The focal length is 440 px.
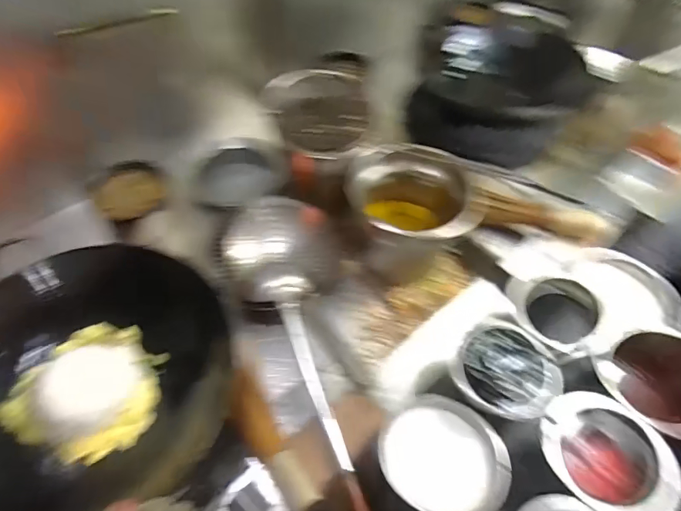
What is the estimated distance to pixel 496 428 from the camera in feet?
2.291

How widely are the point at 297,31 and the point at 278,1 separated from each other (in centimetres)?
8.8

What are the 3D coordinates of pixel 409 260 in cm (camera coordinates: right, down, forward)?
(13.6, 1.0, 90.4)

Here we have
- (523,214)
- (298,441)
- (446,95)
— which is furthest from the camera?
(446,95)

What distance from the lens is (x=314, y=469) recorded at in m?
0.684

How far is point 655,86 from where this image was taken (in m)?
1.325

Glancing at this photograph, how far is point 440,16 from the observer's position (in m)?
1.626

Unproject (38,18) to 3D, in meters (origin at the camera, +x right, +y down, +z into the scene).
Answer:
(-0.880, -0.692, 1.234)

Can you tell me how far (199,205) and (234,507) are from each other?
65.1 centimetres

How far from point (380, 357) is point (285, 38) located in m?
0.844

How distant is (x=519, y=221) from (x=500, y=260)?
0.137 m

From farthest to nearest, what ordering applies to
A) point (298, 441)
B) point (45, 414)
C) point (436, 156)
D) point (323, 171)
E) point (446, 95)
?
point (446, 95) → point (323, 171) → point (436, 156) → point (298, 441) → point (45, 414)

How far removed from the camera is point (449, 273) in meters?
0.970

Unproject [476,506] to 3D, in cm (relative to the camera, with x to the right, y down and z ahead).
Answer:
(19.2, 35.8, 64.9)

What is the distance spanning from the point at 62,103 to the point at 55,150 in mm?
150

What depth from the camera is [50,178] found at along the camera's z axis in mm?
1362

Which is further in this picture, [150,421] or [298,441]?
[298,441]

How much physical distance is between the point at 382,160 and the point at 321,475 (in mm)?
562

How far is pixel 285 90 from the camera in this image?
3.136ft

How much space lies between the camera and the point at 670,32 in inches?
57.19

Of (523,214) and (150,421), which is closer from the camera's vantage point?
(150,421)

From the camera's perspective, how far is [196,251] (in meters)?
1.046

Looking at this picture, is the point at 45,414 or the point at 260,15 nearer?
the point at 45,414
